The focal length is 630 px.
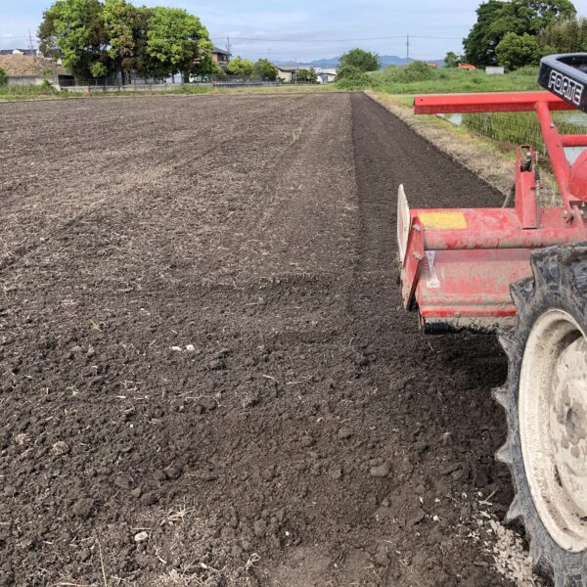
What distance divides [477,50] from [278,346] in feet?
281

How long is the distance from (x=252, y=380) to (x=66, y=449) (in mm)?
1016

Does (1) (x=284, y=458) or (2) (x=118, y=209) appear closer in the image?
(1) (x=284, y=458)

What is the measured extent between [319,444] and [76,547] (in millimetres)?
1083

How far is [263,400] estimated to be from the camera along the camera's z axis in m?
3.18

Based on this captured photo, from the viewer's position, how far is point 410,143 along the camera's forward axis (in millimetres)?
14266

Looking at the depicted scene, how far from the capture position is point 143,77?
68.1 metres

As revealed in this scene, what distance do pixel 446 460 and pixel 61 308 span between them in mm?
2841

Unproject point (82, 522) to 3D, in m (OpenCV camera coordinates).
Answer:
(-0.79, 0.86, 2.36)

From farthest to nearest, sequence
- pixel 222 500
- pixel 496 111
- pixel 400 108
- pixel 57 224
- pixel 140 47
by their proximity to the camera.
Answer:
pixel 140 47
pixel 400 108
pixel 57 224
pixel 496 111
pixel 222 500

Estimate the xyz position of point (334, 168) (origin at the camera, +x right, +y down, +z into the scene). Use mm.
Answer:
(663, -2036, 10297)

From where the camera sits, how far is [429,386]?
327 centimetres

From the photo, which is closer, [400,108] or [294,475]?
[294,475]

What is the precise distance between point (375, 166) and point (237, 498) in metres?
8.92

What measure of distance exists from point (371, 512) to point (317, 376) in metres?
1.05

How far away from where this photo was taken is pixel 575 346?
1.92 meters

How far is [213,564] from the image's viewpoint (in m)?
2.18

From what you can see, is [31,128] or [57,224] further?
[31,128]

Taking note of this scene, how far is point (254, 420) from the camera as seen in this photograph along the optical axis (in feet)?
9.89

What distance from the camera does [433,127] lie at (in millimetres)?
17453

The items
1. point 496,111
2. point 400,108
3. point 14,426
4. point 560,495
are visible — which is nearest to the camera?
point 560,495

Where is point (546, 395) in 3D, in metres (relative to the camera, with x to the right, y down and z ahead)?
(0.83, 0.34, 2.07)

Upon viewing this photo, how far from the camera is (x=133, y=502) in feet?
8.11
